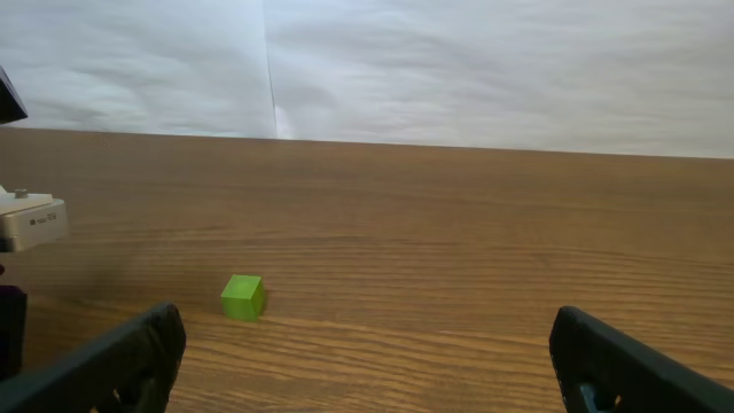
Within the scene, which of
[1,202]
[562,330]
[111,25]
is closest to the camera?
[562,330]

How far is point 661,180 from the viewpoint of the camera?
52.8cm

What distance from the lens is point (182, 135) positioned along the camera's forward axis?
0.662m

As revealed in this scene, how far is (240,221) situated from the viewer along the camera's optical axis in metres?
0.440

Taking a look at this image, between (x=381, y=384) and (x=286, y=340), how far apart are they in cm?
8.5

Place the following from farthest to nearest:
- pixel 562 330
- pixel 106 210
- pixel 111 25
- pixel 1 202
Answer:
pixel 111 25 → pixel 106 210 → pixel 1 202 → pixel 562 330

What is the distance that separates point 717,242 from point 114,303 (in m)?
0.619

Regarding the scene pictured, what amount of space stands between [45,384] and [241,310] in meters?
0.261

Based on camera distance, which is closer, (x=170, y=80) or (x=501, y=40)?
(x=501, y=40)

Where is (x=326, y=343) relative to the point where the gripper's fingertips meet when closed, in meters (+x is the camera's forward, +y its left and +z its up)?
(0.201, 0.033, -0.077)

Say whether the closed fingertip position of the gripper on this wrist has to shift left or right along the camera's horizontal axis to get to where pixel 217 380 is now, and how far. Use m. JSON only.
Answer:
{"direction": "left", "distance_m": 0.109}

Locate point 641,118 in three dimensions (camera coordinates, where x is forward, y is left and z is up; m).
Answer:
(0.566, -0.419, 0.141)

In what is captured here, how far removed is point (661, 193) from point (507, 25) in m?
0.308

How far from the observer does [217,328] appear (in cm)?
31.0

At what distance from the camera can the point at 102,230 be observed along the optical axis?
1.397 feet

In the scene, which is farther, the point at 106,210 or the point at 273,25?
the point at 273,25

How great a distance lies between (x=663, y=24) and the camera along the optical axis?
0.499 m

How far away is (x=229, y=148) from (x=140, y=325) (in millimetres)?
575

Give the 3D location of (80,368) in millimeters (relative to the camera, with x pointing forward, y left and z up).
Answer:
(67, 52, -28)

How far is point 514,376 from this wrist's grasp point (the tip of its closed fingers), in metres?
0.227

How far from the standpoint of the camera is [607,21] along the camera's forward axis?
1.650 feet

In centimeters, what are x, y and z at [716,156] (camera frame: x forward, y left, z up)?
(58.6, -55.1, 8.6)

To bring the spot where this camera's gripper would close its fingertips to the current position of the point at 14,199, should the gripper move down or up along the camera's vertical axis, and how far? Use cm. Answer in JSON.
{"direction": "up", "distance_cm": 3.6}

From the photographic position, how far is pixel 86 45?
1.976 feet

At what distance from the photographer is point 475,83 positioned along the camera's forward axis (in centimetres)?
56.5

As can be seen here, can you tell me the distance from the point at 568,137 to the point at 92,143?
0.789 m

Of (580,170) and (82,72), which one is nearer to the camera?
(580,170)
